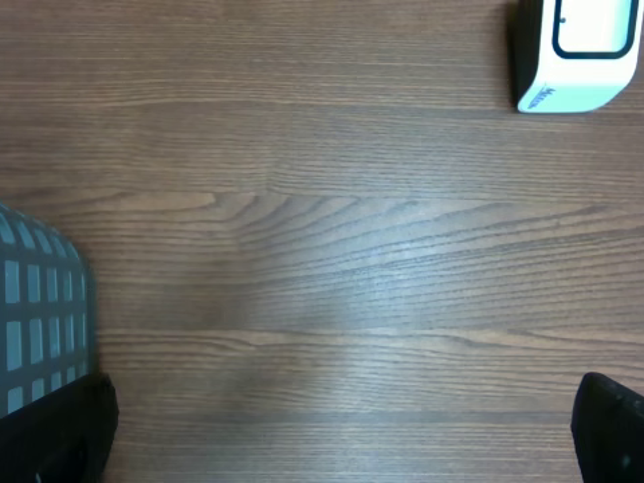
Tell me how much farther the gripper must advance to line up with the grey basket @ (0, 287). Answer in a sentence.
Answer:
In the gripper's forward direction, the gap from the tips to the grey basket @ (0, 287) measures 127 mm.
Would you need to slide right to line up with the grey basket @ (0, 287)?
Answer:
no
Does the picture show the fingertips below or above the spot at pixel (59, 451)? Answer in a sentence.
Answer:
In the picture, the fingertips are above the spot at pixel (59, 451).
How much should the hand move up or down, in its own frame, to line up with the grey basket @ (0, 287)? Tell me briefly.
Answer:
It's 52 mm down.
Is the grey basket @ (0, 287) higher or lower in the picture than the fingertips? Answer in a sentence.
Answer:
The grey basket @ (0, 287) is higher in the picture.
